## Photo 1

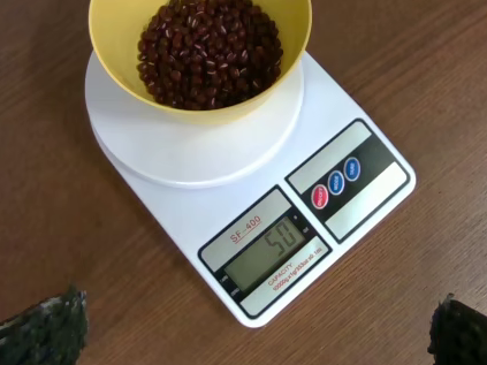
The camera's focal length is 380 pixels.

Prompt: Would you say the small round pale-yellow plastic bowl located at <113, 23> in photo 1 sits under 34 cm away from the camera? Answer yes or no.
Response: Yes.

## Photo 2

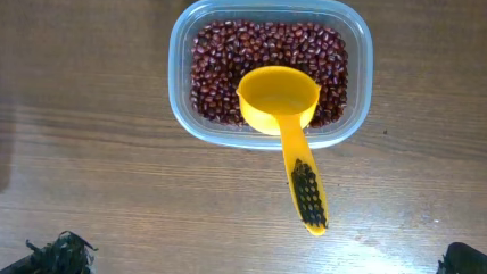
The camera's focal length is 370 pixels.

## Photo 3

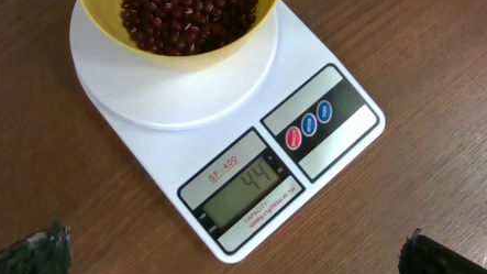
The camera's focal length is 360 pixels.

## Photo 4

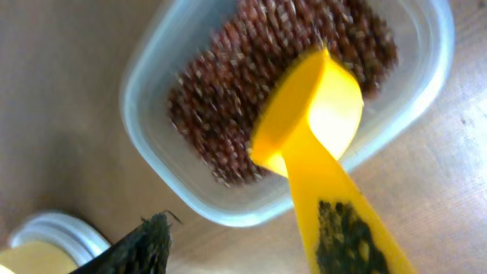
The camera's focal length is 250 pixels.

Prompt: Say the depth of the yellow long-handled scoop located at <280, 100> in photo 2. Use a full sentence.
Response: The photo places the yellow long-handled scoop located at <280, 100> in photo 2 at a depth of 29.0 cm.

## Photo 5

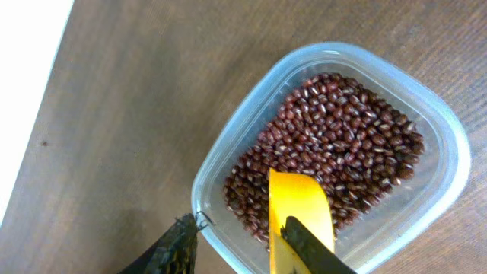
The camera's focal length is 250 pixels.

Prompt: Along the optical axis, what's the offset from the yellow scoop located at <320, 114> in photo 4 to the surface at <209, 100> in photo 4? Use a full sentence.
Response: Behind the yellow scoop located at <320, 114> in photo 4, at a greater camera distance, sits the surface at <209, 100> in photo 4, by 5.8 cm.

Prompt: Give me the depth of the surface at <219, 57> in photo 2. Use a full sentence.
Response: The z-distance from the camera to the surface at <219, 57> in photo 2 is 31.9 cm.

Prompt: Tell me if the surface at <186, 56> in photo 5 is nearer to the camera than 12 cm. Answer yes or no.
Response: No.

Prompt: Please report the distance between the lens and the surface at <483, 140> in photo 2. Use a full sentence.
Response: The surface at <483, 140> in photo 2 is at a depth of 35.3 cm.

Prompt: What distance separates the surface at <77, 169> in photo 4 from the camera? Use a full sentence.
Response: Relative to the camera, the surface at <77, 169> in photo 4 sits at a depth of 28.6 cm.

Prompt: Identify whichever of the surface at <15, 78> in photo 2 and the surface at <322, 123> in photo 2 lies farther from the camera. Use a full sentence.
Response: Checking the surface at <15, 78> in photo 2 against the surface at <322, 123> in photo 2, the farther from the camera turns out to be the surface at <15, 78> in photo 2.

